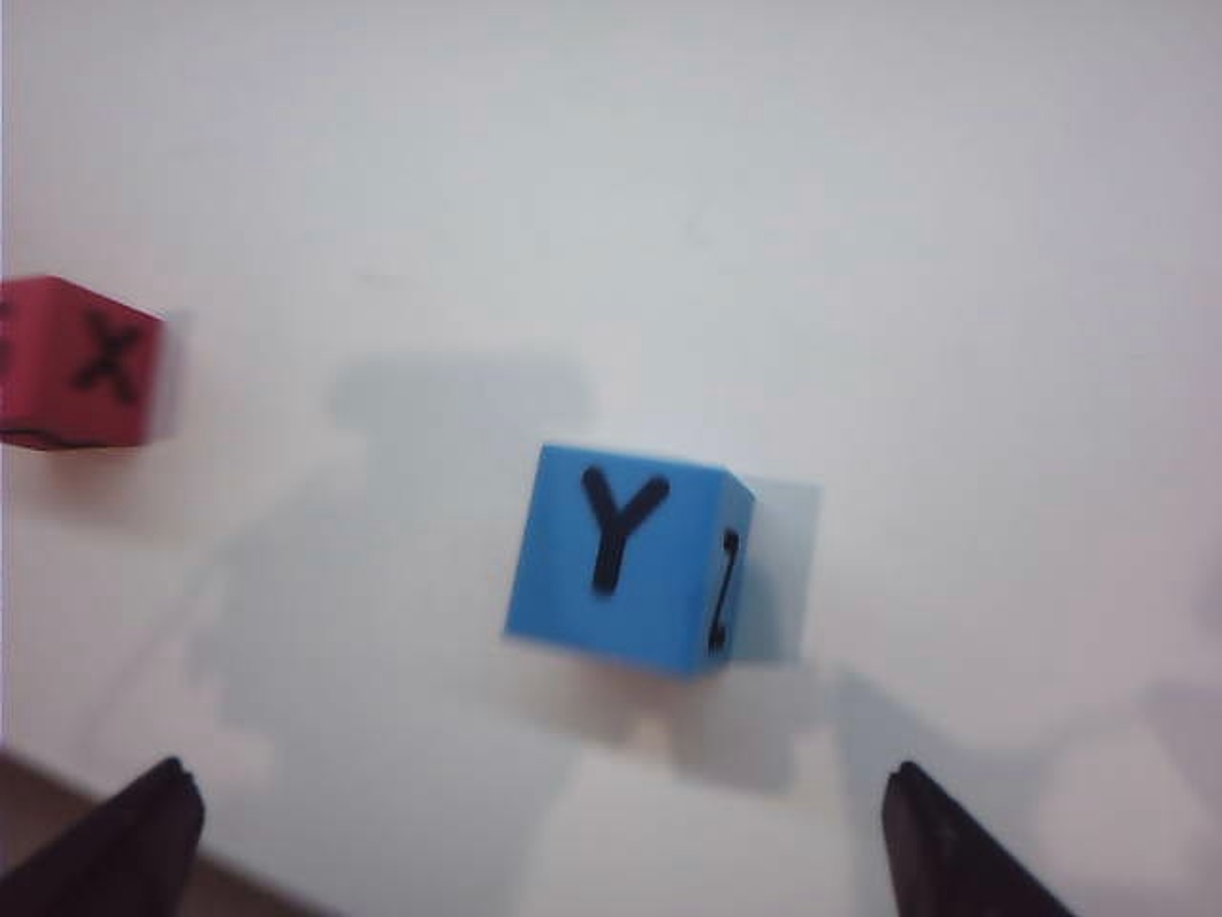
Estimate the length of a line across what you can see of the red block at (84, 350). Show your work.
Actual size ~ 5.8 cm
Edge pixels: (84, 287), (84, 449)
Size in pixels = 449 - 287 = 162 px
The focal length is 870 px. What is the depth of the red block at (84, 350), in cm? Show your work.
Distance = focal length * actual size / size in pixels = 870 * 5.8 / 162 = 31.1 cm
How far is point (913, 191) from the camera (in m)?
0.276
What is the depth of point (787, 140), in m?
0.293
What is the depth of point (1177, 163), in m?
0.256
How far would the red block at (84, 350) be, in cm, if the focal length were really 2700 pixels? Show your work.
Distance = focal length * actual size / size in pixels = 2700 * 5.8 / 162 = 96.7 cm
